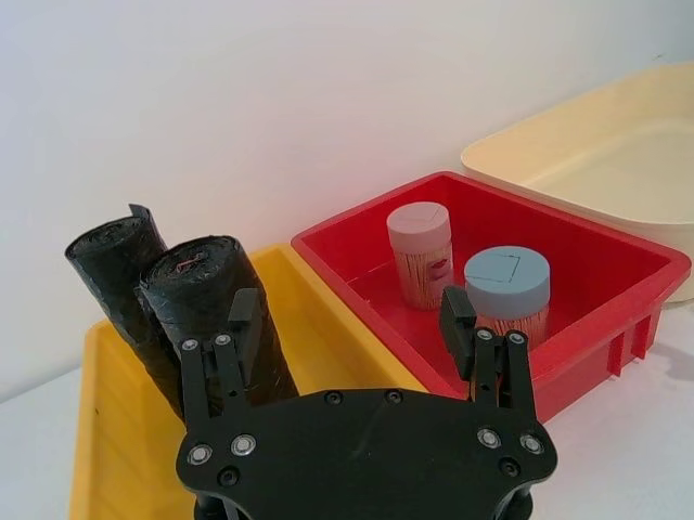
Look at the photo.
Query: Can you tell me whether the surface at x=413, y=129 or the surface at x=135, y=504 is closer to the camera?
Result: The surface at x=135, y=504, it seems.
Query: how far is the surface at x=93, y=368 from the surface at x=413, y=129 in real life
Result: Roughly 0.399 meters.
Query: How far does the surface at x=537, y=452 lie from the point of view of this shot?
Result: Estimated at 0.099 meters.
